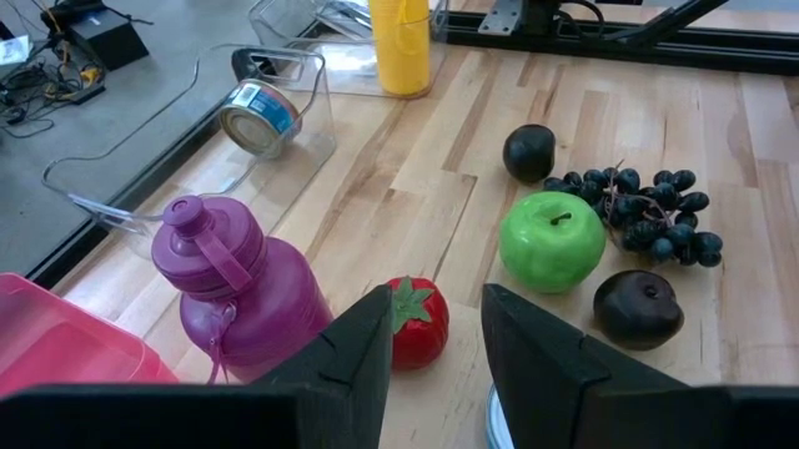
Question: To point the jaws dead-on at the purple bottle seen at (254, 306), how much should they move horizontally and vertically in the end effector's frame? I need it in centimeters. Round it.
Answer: It's 8 centimeters left and 5 centimeters down.

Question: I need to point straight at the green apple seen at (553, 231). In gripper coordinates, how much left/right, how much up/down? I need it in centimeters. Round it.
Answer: Move the gripper 10 centimeters right and 5 centimeters down.

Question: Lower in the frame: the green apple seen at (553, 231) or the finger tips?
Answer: In the frame, the finger tips appear lower than the green apple seen at (553, 231).

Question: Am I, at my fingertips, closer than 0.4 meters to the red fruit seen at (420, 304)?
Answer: Yes

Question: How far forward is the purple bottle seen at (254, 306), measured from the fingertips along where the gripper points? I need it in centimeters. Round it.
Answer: About 8 centimeters.

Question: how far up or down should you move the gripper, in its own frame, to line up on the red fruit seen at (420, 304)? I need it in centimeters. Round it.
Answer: For the arm to point straight at the red fruit seen at (420, 304), its up/down shift in the gripper's frame is 9 centimeters down.

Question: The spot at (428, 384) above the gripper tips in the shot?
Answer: No.

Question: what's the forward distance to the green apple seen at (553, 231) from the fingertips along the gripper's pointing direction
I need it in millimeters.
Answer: Around 185 millimeters forward.

